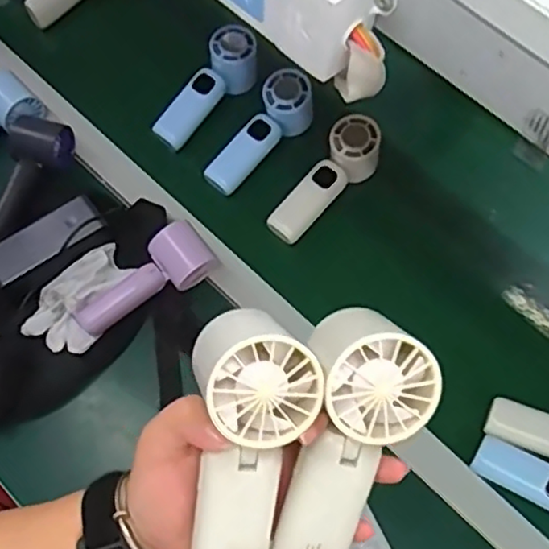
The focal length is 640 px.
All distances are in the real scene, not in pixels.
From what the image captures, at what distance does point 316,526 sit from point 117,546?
10.7 centimetres

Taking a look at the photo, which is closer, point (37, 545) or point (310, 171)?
point (37, 545)

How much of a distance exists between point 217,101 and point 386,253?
26.2cm

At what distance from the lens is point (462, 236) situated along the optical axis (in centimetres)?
73.4

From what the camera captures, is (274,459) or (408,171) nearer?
(274,459)

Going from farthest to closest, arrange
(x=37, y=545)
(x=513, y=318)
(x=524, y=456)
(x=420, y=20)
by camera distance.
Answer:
(x=513, y=318) → (x=524, y=456) → (x=37, y=545) → (x=420, y=20)

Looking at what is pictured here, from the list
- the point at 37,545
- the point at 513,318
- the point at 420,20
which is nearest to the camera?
the point at 420,20

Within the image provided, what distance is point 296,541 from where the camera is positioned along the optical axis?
0.314 metres

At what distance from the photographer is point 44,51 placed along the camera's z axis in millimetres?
830

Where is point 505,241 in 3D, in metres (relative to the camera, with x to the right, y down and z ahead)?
(0.253, -0.034, 0.724)

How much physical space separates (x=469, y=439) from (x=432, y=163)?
0.313m

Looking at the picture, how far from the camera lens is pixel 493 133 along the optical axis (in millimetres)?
742

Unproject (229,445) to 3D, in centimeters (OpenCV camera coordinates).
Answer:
(-2.1, 8.2, 29.5)

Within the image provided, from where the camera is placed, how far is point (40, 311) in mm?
646

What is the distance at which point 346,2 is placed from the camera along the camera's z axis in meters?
0.289

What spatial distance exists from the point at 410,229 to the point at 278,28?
17.96 inches

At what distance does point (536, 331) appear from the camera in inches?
26.64

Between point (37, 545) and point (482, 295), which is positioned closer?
point (37, 545)

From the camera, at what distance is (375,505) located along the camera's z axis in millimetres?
735

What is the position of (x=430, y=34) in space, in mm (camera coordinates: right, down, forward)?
(70, -107, 306)

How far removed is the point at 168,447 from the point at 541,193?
1.833 ft

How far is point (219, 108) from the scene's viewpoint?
2.490 ft

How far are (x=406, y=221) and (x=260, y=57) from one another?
250mm
